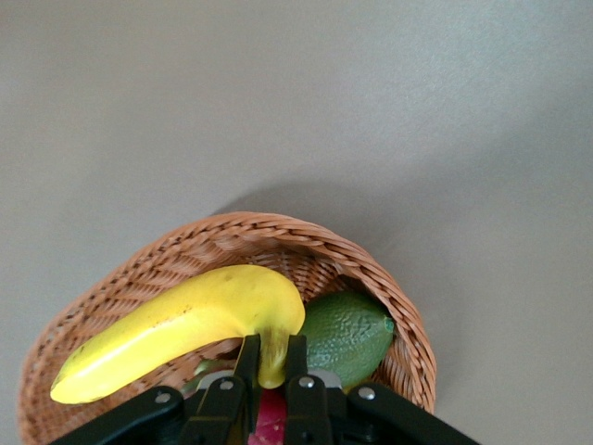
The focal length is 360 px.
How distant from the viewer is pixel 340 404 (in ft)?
0.37

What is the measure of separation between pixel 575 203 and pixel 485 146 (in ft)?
0.26

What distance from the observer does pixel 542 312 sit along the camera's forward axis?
0.906 feet

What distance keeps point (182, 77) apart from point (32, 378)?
0.793 ft

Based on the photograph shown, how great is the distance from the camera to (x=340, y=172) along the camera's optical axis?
28.3 cm

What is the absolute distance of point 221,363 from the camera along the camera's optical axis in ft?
0.77

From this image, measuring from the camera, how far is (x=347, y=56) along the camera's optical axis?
10.62 inches

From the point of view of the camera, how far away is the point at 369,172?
28.0cm

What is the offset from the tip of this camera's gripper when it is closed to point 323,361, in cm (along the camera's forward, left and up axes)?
(5.3, -2.6, -2.4)

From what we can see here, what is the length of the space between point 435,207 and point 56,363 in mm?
289

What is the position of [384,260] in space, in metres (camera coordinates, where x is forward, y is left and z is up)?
(0.288, -0.068, -0.029)

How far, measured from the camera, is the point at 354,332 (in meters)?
0.22

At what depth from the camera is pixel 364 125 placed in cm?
27.5

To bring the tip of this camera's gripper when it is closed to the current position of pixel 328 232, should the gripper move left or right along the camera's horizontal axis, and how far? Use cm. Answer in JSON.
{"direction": "right", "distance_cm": 2.8}

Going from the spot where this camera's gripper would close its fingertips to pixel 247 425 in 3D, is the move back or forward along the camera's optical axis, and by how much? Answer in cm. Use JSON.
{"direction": "back", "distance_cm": 4.1}

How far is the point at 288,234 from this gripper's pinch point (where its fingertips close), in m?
0.07

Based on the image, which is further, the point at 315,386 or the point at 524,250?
the point at 524,250

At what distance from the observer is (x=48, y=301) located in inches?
13.30

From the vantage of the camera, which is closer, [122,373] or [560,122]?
[122,373]

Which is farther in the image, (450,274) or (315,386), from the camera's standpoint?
(450,274)

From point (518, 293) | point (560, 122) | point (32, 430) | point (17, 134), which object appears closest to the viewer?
point (32, 430)

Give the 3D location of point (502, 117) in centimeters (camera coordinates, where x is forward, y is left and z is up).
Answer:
(26.0, -14.9, 7.8)

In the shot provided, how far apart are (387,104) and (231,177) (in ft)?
0.45

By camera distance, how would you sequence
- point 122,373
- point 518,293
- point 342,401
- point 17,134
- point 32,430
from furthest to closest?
point 17,134 → point 518,293 → point 32,430 → point 122,373 → point 342,401

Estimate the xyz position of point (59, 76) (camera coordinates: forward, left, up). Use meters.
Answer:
(0.304, 0.204, 0.126)

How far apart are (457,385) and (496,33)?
0.27 m

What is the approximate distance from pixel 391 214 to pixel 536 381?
17.8 cm
